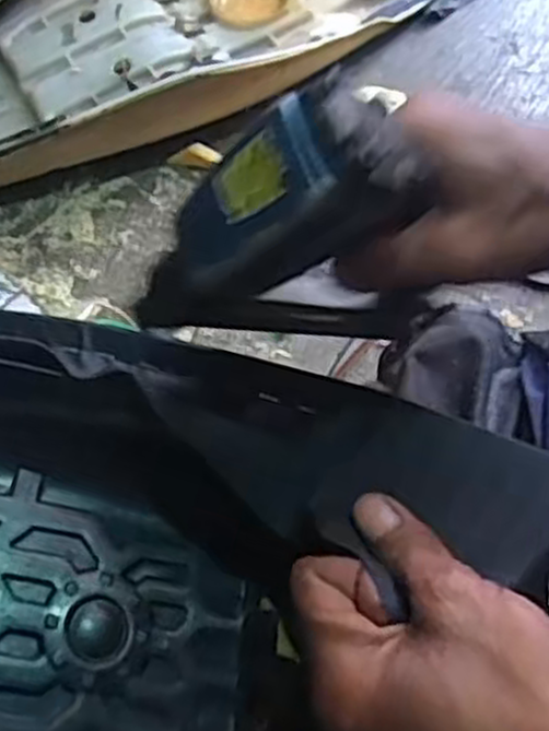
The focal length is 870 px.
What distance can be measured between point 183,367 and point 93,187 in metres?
0.54

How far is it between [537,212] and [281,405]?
14.4 centimetres

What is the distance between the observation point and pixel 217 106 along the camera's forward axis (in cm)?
89.7

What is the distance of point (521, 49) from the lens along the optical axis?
0.99 m

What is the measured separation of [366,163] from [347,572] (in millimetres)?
148

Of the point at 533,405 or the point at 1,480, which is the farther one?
the point at 533,405

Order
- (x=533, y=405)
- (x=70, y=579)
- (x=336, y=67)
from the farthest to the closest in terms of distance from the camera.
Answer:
(x=336, y=67), (x=533, y=405), (x=70, y=579)

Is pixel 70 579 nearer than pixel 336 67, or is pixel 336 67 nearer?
pixel 70 579

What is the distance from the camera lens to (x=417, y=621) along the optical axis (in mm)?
311

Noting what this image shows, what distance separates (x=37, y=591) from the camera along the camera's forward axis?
0.39 metres

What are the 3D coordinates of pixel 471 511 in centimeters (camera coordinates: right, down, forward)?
(7.7, 5.5, 37.4)

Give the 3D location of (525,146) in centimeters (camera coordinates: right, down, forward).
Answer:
(9.6, -8.5, 33.6)

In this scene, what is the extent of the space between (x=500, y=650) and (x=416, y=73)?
0.79m

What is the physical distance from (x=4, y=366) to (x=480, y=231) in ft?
0.69

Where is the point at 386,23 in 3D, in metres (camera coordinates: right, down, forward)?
(0.132, -0.396, 0.968)

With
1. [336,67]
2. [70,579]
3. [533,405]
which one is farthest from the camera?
[336,67]

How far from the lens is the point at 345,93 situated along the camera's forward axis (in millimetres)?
286

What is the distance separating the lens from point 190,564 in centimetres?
41.5

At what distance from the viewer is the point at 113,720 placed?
1.252ft

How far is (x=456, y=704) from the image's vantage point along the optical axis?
29.0 centimetres

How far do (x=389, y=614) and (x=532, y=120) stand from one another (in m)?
0.76

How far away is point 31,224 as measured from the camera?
88.0 centimetres
